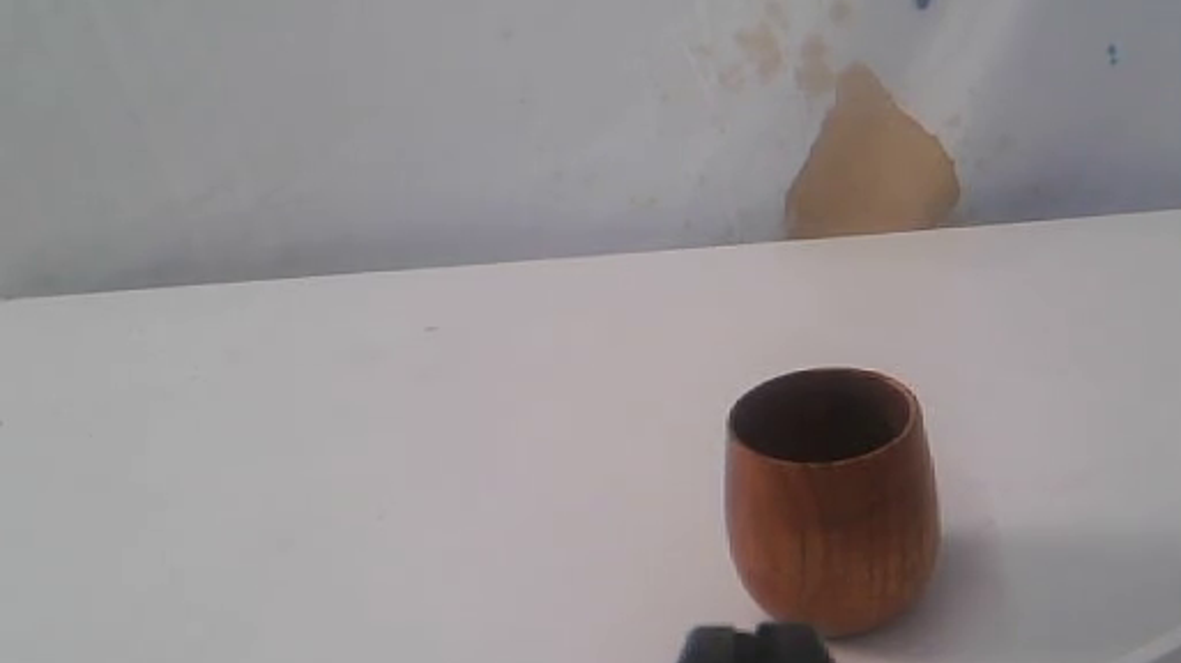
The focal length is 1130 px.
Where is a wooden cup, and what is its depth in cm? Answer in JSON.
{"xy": [832, 482], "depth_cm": 35.7}
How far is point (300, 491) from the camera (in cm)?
53.0
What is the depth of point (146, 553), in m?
0.50
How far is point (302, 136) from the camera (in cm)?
73.6
